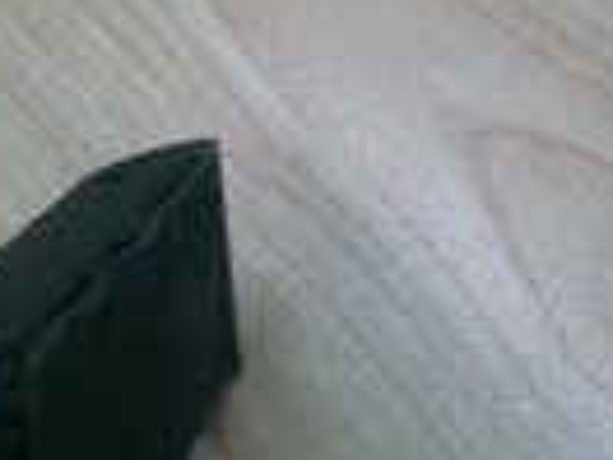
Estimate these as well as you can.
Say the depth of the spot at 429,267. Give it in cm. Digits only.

10.7

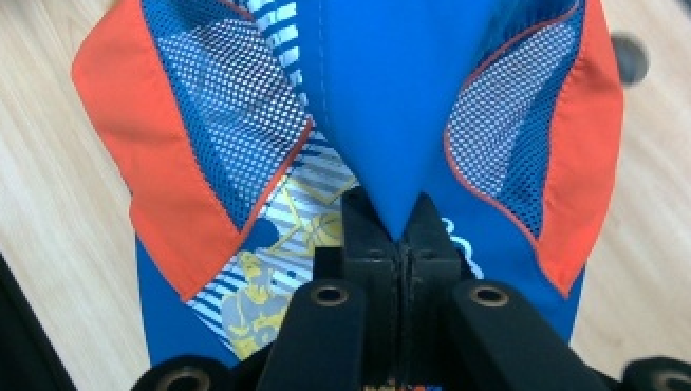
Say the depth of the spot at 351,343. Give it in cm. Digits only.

6.1

